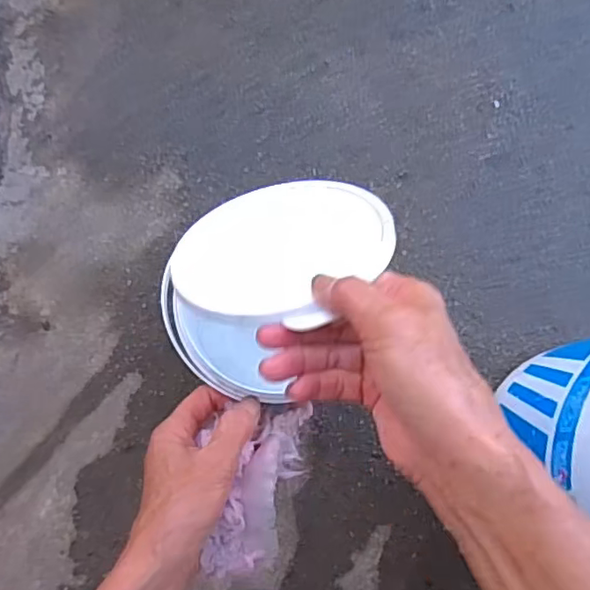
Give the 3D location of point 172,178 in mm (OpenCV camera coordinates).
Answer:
(-119, -112, 568)

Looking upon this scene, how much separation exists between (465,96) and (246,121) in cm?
22.8

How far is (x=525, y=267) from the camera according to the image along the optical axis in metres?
0.582

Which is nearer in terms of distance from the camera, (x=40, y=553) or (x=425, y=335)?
(x=425, y=335)

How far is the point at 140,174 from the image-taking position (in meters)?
0.567

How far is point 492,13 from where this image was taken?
63.1cm

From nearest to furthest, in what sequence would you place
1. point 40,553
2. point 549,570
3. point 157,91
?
point 549,570 → point 40,553 → point 157,91

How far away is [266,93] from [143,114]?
123mm

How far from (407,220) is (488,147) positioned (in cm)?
11.7

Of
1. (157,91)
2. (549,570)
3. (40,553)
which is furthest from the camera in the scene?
(157,91)

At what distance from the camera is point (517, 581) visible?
241 millimetres

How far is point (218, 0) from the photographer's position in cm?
60.4

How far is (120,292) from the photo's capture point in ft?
1.781

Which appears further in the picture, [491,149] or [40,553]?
[491,149]

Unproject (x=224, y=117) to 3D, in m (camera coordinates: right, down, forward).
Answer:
(-0.070, -0.175, 0.583)

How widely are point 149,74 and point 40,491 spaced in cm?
40.6

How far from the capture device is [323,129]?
591mm

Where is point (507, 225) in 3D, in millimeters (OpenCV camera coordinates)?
(212, -69, 589)

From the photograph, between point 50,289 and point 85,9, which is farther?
point 85,9

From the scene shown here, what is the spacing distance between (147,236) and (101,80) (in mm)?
166

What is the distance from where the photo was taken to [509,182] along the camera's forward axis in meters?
0.597

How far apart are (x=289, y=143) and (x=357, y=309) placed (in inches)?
13.72

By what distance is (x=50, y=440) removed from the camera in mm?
511
